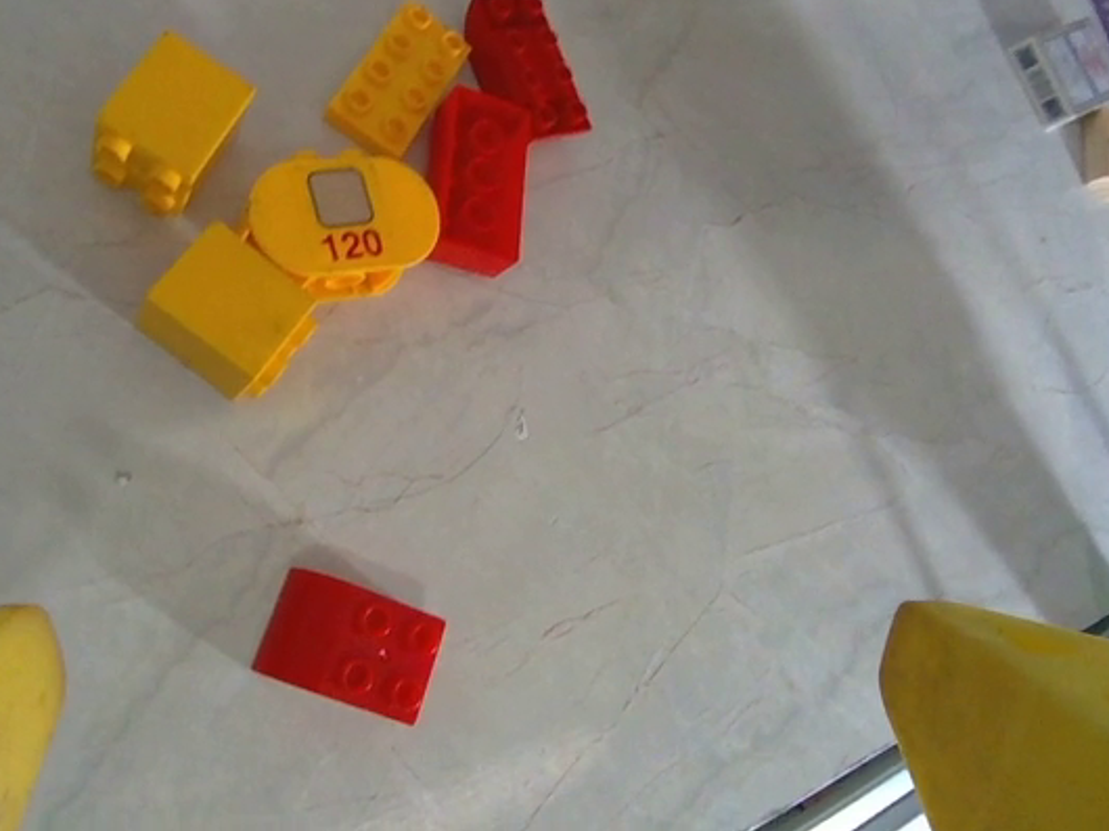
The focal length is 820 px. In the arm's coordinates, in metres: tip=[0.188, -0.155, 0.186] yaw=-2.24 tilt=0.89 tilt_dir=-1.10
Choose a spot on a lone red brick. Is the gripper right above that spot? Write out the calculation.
Lone red brick: at (352, 641)
Spot straight below the gripper: (198, 633)
Gap right in the picture ≈ 0.041 m
Gap up in the picture ≈ -0.003 m
Picture right, in the arm's axes = (cos(yaw), sin(yaw)) = (cos(-2.24), sin(-2.24)) = (-0.620, -0.784)
Picture up, in the arm's axes = (-sin(yaw), cos(yaw)) = (0.784, -0.620)
Move = gap right × picture right + gap up × picture up = 0.041 × (-0.620, -0.784) + (-0.003) × (0.784, -0.620) = (-0.028, -0.030) m
Goal = tip + move = (0.188, -0.155) + (-0.028, -0.030) = (0.160, -0.185) m
Length of the move = √((-0.028)² + (-0.030)²) = 0.041 m
Lined up (within 0.02 m)? 0.041 ≥ 0.02, so no
